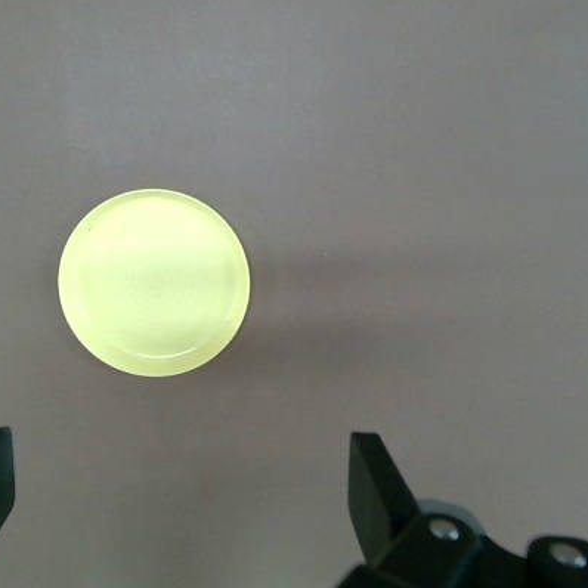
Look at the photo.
Is 900 mm more than the distance from the fingertips to the yellow plate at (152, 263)? Return JSON.
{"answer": true}
